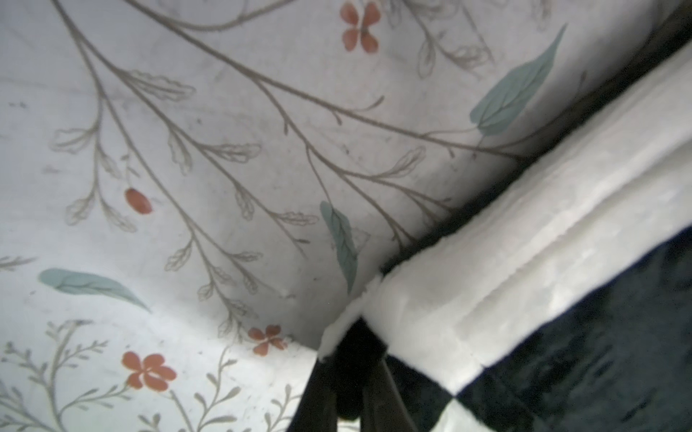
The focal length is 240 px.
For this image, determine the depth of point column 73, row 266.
7.8cm

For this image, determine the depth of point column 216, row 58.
6.5cm

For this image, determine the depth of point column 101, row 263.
7.9cm

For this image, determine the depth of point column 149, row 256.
8.0cm

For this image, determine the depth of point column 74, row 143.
6.7cm

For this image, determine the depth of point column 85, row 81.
6.3cm

